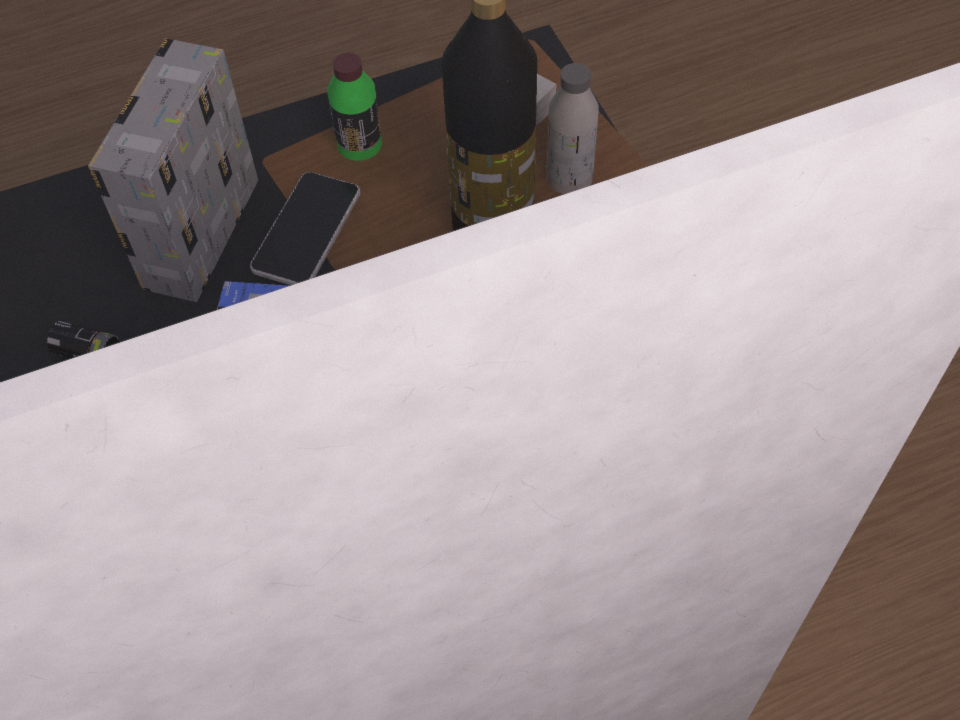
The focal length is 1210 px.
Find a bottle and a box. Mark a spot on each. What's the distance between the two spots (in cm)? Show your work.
Bottle: at (489, 116), depth ≈ 111.0 cm
Box: at (177, 169), depth ≈ 114.7 cm
Offset across the image ≈ 29.8 cm
Depth offset = 114.7 − 111.0 = 3.7 cm
Total distance = √(offset across the image² + depth offset²) = √(29.8² + 3.7²) = 30.0 cm
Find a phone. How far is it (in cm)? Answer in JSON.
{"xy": [305, 229], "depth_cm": 129.7}
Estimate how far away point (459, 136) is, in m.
1.15
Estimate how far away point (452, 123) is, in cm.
114.4
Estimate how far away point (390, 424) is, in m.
0.66
